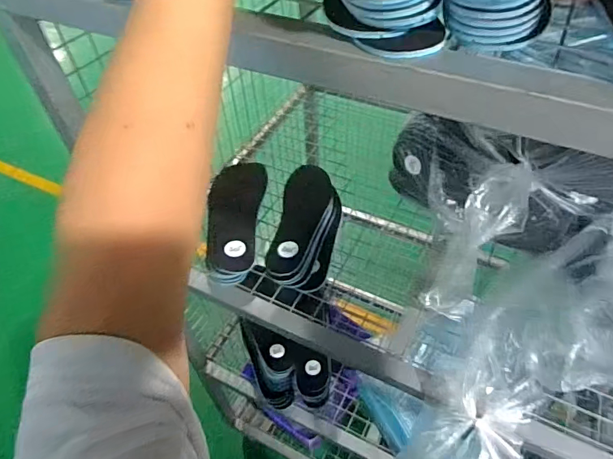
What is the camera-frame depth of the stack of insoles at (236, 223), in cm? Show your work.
Edges: (242, 163), (222, 283)
True span across the line of sight ≈ 17.4 cm
Apparent span = sqrt((242 - 222)^2 + (283 - 163)^2) = 122 px
Focal length ≈ 430 px
Depth = focal length * true span / apparent span = 430 * 17.4 / 122 = 61.3 cm
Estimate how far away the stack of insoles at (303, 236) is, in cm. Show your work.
Edges: (321, 168), (288, 287)
True span across the line of sight ≈ 17.7 cm
Apparent span = sqrt((321 - 288)^2 + (287 - 168)^2) = 123 px
Depth = focal length * true span / apparent span = 430 * 17.7 / 123 = 61.9 cm
